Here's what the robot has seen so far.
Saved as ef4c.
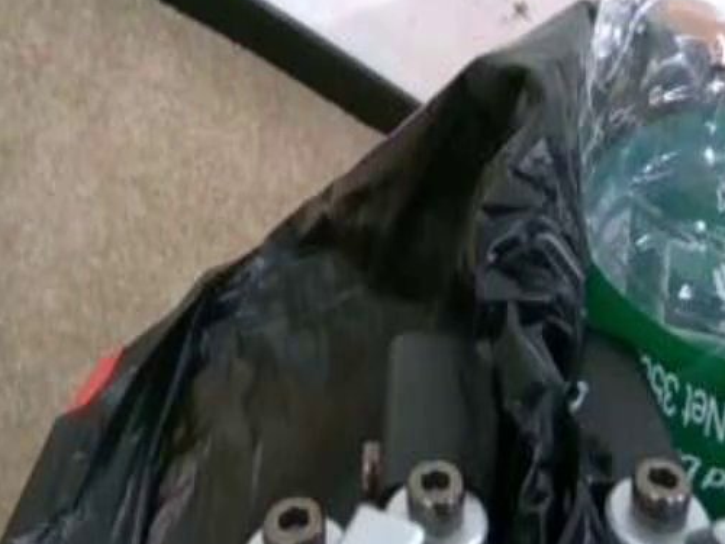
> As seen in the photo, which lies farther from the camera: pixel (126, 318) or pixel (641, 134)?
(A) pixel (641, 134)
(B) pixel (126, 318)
(B)
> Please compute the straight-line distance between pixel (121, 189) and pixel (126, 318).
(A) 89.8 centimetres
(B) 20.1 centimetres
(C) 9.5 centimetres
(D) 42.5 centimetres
(C)
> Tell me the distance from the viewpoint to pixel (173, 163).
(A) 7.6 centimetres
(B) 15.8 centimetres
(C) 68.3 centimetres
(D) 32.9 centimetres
(C)
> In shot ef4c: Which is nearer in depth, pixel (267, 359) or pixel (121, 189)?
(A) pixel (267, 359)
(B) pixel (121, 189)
(A)
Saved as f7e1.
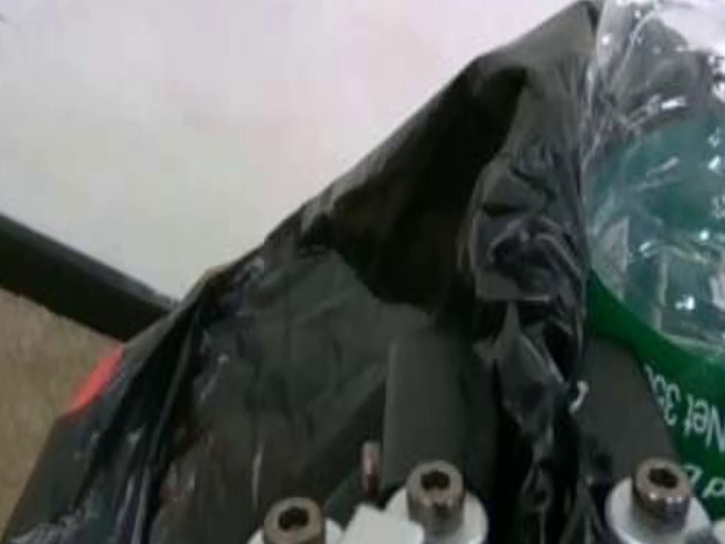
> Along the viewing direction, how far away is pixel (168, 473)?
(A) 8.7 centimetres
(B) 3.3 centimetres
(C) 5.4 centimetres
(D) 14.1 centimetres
(D)
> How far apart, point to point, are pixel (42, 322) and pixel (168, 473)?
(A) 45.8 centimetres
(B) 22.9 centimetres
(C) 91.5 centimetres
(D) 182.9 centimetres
(A)
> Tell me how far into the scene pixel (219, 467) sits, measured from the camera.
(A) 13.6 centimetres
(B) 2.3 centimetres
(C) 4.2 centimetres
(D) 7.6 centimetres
(A)
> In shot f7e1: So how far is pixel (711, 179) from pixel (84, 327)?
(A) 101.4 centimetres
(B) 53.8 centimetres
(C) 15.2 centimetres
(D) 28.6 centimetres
(B)
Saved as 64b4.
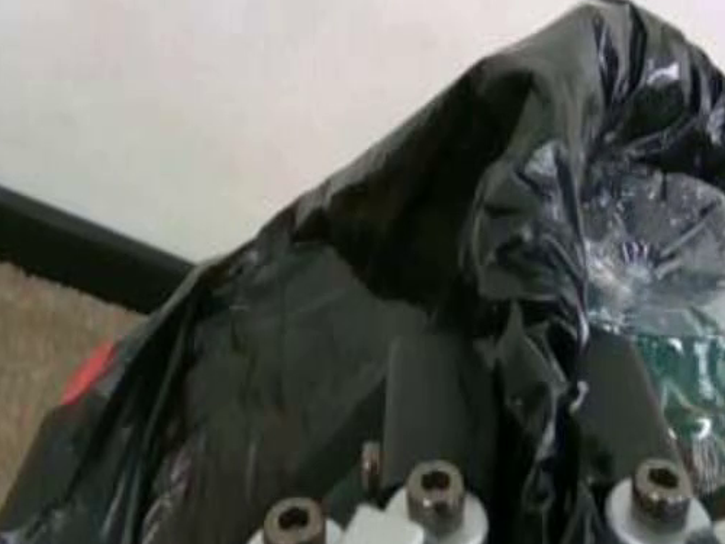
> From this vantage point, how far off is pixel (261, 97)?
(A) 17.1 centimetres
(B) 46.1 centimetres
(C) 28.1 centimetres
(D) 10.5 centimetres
(B)
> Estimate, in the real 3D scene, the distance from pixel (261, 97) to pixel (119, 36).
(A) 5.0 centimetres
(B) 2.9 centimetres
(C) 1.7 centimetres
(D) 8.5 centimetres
(D)
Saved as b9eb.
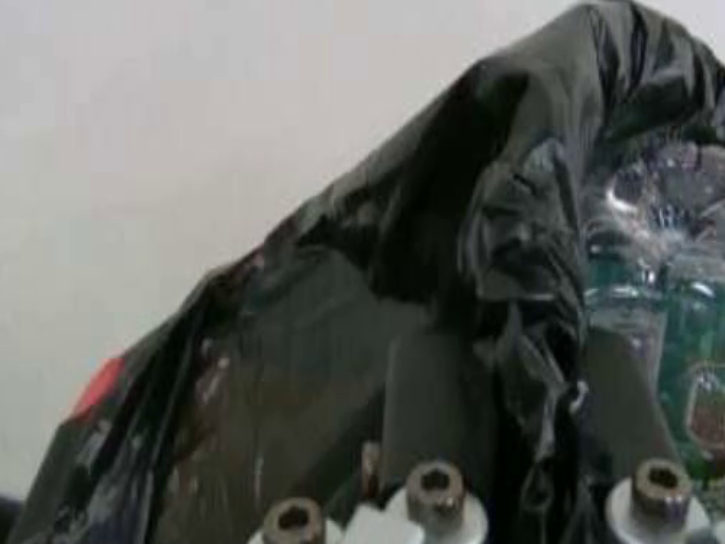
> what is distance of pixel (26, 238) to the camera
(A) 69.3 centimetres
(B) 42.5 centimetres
(B)
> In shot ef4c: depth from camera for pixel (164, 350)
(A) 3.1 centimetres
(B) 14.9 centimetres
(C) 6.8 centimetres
(B)
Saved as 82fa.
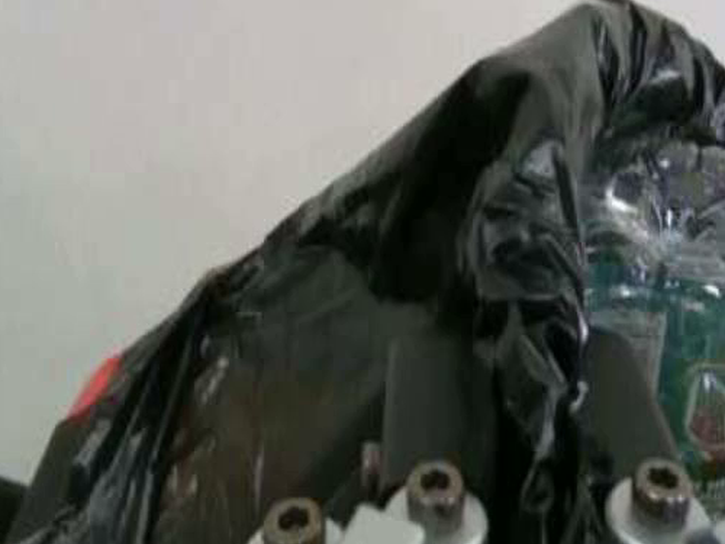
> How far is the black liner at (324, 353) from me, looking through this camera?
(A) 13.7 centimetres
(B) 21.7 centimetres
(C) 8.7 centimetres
(A)
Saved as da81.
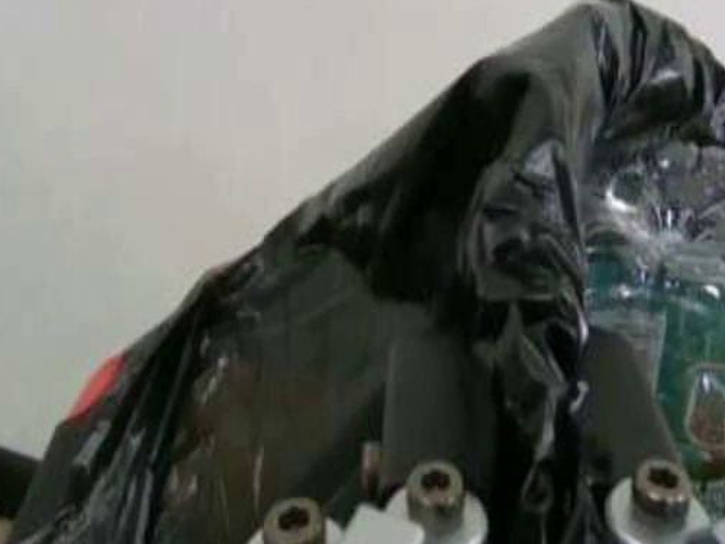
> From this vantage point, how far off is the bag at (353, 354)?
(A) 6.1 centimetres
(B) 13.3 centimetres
(B)
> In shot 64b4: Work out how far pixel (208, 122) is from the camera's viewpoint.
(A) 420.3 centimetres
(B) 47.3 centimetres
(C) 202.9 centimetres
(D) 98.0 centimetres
(B)
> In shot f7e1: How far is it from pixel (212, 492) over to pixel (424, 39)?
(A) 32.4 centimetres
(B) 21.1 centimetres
(A)
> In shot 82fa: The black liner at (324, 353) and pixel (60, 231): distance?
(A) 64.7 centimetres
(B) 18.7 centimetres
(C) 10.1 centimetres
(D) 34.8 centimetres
(D)
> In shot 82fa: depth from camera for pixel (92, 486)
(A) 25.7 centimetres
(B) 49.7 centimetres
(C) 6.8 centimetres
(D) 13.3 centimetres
(D)
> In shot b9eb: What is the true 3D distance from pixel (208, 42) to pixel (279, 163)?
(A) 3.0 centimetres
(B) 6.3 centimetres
(B)
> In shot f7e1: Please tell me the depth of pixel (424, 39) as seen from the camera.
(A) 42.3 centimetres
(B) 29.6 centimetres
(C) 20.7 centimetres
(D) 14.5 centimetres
(A)
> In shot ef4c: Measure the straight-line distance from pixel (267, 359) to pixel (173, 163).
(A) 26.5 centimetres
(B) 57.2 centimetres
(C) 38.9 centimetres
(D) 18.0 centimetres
(B)
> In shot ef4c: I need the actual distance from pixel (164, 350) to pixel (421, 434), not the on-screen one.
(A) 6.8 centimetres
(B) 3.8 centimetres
(A)
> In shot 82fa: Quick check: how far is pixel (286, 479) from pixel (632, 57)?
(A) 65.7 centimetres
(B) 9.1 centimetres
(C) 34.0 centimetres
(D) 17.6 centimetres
(B)
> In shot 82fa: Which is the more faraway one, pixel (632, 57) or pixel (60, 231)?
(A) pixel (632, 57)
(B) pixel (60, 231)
(B)
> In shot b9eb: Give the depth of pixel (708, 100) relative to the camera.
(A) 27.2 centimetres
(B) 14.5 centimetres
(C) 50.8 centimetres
(B)
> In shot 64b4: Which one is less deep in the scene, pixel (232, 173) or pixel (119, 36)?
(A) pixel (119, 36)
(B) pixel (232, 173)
(A)
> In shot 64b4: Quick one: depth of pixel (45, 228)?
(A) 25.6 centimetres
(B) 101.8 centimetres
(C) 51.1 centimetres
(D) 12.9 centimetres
(C)
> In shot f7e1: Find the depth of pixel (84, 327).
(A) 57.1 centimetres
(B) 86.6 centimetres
(A)
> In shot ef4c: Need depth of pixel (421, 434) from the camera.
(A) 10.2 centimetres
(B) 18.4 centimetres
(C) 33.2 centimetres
(A)
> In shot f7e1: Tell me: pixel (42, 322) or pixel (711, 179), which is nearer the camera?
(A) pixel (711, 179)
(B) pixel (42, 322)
(A)
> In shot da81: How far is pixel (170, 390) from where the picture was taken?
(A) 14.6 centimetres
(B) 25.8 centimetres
(A)
